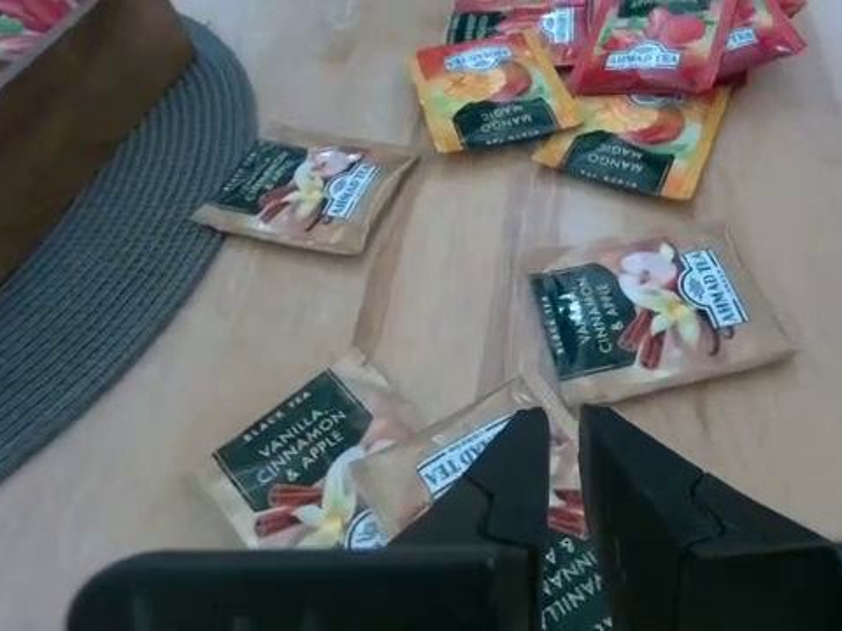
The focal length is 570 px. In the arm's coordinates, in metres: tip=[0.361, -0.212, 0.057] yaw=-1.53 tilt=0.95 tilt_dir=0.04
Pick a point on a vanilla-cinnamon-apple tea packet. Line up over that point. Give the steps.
Vanilla-cinnamon-apple tea packet: pixel (276, 475)
Where the gripper would land: (543, 511)
Gap right in the image ≈ -0.077 m
Gap up in the image ≈ 0.010 m
Image right, in the arm's axes = (cos(yaw), sin(yaw)) = (cos(-1.53), sin(-1.53)) = (0.041, -0.999)
Image up, in the arm's axes = (-sin(yaw), cos(yaw)) = (0.999, 0.041)
Move = gap right · image right + gap up · image up = -0.077 · (0.041, -0.999) + 0.010 · (0.999, 0.041) = (0.007, 0.077) m
New position = tip + move = (0.361, -0.212) + (0.007, 0.077) = (0.368, -0.135) m
Length of the move = √(0.007² + 0.077²) = 0.077 m
Already lined up (within 0.02 m)? 0.077 ≥ 0.02, so no
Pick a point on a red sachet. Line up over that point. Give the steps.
Red sachet: pixel (653, 46)
Where the gripper would land: (543, 511)
Gap right in the image ≈ 0.056 m
Gap up in the image ≈ 0.194 m
Image right, in the arm's axes = (cos(yaw), sin(yaw)) = (cos(-1.53), sin(-1.53)) = (0.041, -0.999)
Image up, in the arm's axes = (-sin(yaw), cos(yaw)) = (0.999, 0.041)
Move = gap right · image right + gap up · image up = 0.056 · (0.041, -0.999) + 0.194 · (0.999, 0.041) = (0.196, -0.048) m
New position = tip + move = (0.361, -0.212) + (0.196, -0.048) = (0.557, -0.260) m
Length of the move = √(0.196² + (-0.048)²) = 0.202 m
Already lined up (within 0.02 m)? 0.202 ≥ 0.02, so no
